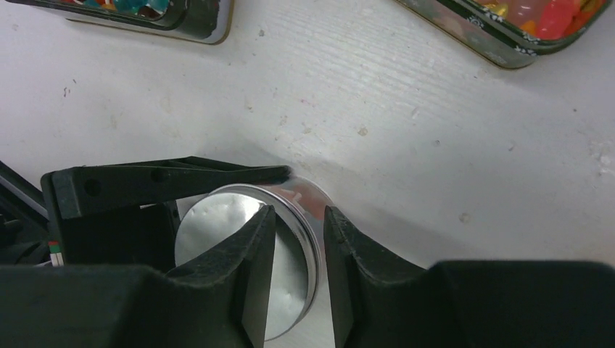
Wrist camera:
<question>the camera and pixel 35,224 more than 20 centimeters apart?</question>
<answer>Yes</answer>
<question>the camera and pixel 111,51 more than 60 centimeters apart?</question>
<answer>No</answer>
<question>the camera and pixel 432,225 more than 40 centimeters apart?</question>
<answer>No</answer>
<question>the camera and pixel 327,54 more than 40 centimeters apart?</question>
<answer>No</answer>
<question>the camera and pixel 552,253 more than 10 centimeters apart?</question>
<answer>Yes</answer>
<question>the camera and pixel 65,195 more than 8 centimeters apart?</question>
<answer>Yes</answer>
